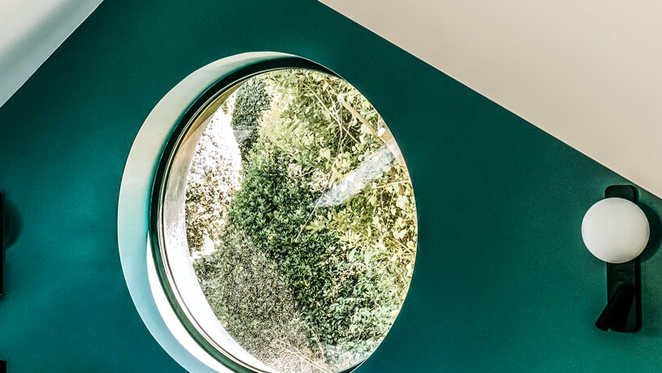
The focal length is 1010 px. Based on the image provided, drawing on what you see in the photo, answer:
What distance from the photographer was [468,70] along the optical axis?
5.48ft

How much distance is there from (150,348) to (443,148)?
3.87 ft

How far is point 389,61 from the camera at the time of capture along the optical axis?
3015 millimetres

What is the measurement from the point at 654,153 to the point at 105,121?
88.3 inches

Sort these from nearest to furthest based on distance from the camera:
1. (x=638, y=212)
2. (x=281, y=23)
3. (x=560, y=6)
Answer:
(x=560, y=6) → (x=638, y=212) → (x=281, y=23)

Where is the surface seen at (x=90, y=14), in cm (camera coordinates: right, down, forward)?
(-85, -61, 353)

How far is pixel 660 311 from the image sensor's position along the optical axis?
8.75 ft

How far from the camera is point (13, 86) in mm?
3599

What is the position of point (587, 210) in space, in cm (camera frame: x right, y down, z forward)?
(65, 6, 271)

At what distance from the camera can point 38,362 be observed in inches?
139

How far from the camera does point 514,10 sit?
1355 mm

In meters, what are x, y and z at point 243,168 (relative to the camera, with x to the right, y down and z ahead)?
(-0.30, -0.06, 3.45)

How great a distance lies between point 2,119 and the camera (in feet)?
12.0

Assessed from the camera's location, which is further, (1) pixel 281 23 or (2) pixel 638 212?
(1) pixel 281 23

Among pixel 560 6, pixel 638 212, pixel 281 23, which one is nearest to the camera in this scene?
pixel 560 6

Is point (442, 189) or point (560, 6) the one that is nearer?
point (560, 6)

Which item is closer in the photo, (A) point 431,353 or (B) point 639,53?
(B) point 639,53

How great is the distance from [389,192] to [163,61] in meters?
0.87

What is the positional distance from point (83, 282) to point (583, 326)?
1.67 metres

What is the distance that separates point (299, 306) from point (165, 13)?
1.07 m

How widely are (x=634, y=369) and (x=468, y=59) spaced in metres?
1.36

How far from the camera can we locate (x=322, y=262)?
3.31m

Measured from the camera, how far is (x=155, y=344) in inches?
130
